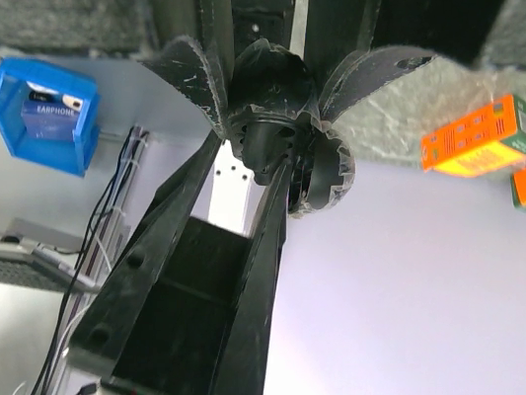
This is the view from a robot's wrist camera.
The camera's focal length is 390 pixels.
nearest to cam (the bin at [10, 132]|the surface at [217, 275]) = the surface at [217, 275]
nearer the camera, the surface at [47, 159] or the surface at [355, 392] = the surface at [355, 392]
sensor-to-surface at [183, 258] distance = 20 centimetres
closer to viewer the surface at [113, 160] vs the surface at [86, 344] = the surface at [86, 344]
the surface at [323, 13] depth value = 9 centimetres
